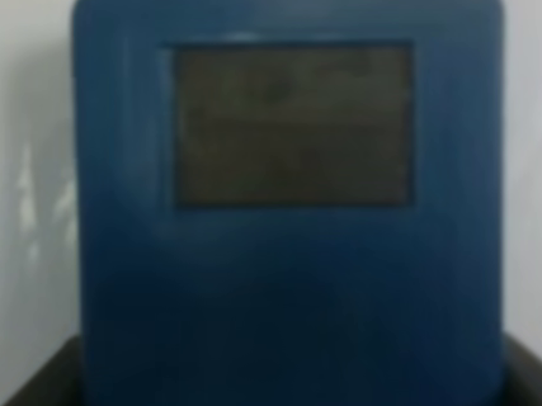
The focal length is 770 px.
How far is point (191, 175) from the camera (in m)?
0.10
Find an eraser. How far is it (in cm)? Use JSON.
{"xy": [287, 234], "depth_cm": 9.5}
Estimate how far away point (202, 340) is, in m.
0.10
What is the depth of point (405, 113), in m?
0.09
